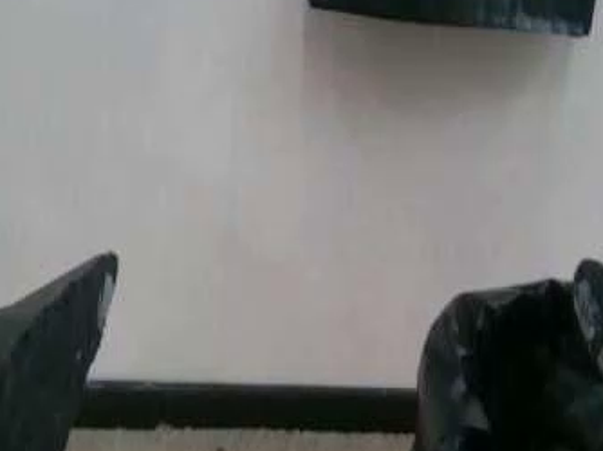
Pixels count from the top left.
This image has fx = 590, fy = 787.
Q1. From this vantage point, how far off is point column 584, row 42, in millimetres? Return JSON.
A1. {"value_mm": 623}

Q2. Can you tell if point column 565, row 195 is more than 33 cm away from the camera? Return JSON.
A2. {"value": true}

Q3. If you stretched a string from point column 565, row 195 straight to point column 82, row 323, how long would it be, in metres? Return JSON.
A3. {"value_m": 0.673}

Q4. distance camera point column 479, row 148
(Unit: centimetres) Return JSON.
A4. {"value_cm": 65.2}

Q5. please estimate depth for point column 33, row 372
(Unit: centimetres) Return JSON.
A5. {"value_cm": 9.1}

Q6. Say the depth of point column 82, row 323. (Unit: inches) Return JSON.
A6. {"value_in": 4.3}

